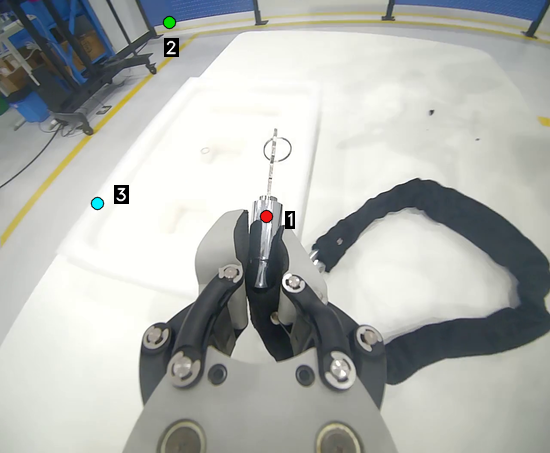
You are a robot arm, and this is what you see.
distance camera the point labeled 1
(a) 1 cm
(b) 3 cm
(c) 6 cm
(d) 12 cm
d
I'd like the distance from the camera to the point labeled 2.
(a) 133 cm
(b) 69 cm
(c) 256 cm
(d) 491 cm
c
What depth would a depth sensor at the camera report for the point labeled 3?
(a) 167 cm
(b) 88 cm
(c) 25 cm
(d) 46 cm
c
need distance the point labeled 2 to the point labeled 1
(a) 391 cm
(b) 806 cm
a
